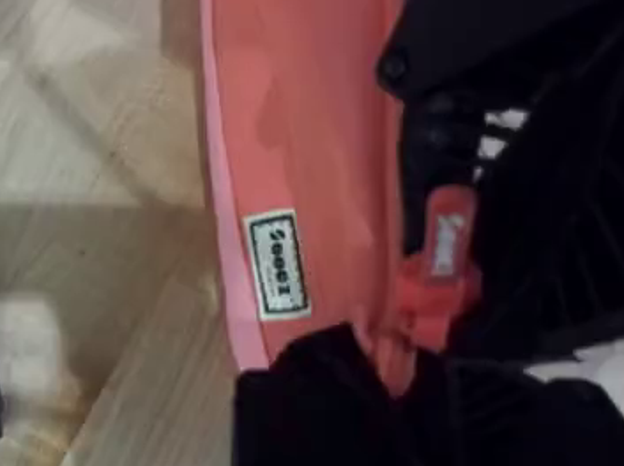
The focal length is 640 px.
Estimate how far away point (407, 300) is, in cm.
16.7
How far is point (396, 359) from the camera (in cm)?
17.5
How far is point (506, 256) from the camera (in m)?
0.133
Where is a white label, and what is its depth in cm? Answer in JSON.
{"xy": [271, 228], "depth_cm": 21.5}
